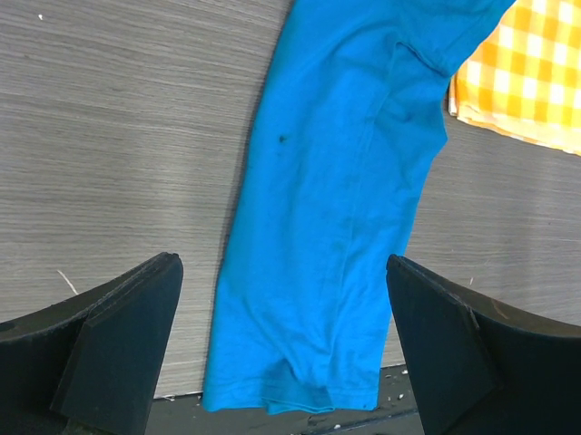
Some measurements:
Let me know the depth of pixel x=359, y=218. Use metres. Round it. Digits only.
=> 0.36
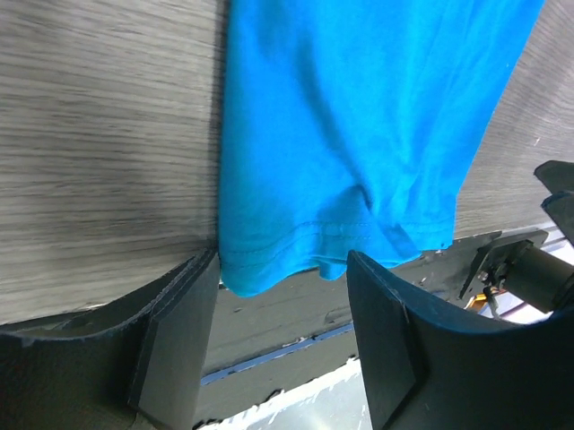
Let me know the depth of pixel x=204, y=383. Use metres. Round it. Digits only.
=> 0.19
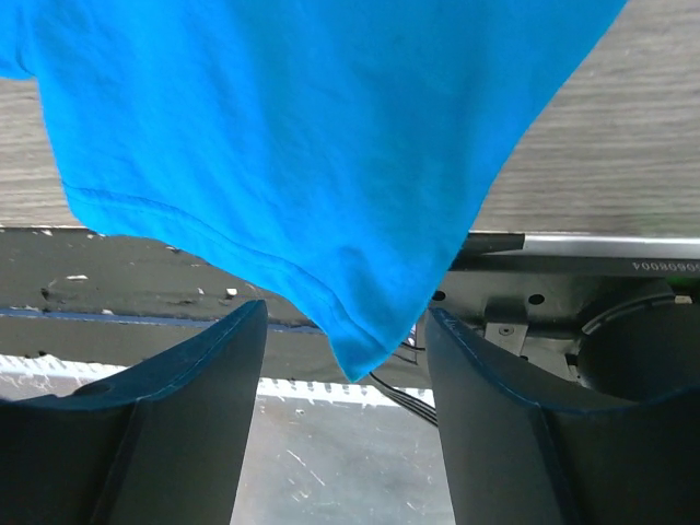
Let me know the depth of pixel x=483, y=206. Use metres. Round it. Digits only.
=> 0.16
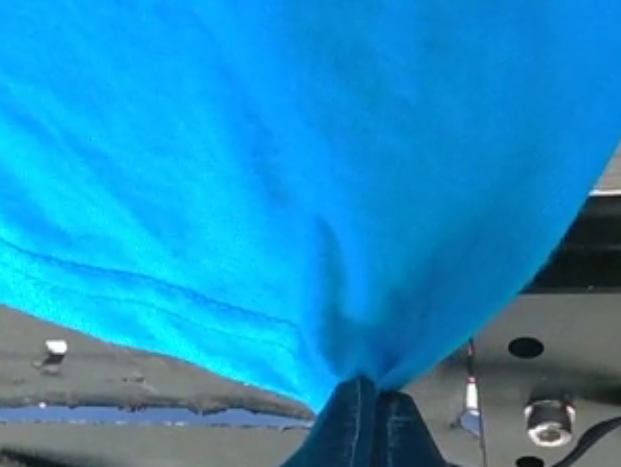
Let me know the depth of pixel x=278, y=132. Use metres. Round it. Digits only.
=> 0.12
